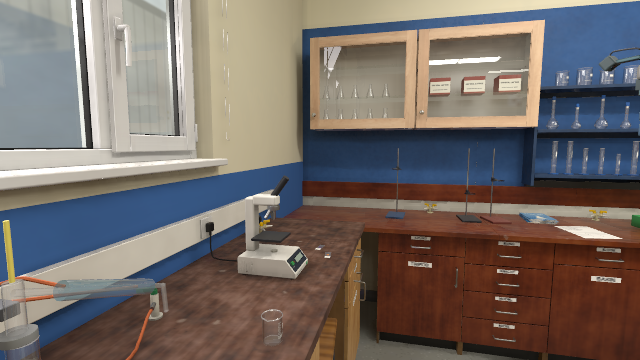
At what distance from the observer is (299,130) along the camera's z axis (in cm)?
284.0

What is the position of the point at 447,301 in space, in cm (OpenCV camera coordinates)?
(83.8, 79.9, 215.4)

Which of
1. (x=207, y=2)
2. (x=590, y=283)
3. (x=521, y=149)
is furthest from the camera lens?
(x=521, y=149)

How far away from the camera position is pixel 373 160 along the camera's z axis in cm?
281.4

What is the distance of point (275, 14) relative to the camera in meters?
2.234

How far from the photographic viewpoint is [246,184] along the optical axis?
1.869m

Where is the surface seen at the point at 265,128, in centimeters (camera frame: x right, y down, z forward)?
(-35.2, -33.2, 211.5)

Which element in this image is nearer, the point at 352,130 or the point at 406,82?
the point at 406,82

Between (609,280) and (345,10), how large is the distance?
2.633m

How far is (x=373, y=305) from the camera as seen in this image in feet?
9.404

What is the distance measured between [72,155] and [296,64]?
2.038 metres

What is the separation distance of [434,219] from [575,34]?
5.544ft

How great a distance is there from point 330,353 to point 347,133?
1932 mm

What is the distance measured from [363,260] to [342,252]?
58.87 inches

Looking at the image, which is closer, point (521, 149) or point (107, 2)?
point (107, 2)

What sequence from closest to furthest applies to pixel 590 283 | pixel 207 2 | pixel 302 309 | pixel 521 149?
pixel 302 309 < pixel 207 2 < pixel 590 283 < pixel 521 149

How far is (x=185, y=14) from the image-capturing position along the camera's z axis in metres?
1.403

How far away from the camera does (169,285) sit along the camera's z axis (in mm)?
1156

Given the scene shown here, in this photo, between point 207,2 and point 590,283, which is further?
point 590,283

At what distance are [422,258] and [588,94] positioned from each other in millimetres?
1726

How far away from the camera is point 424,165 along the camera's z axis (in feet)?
8.927

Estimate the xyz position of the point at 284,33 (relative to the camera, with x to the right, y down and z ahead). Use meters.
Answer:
(-0.262, -1.080, 2.416)

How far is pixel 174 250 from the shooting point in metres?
1.229
